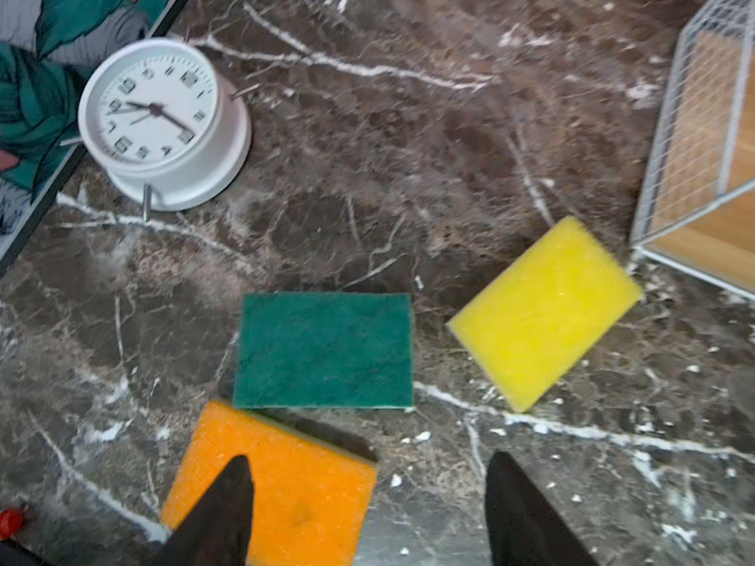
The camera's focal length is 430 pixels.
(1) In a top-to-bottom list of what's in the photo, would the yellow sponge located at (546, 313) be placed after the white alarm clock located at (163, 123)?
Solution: yes
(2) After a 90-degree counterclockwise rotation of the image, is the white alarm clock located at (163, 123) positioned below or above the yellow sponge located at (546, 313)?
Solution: below
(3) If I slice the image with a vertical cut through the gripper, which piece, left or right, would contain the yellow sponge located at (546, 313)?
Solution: right
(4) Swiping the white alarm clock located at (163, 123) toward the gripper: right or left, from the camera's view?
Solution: right
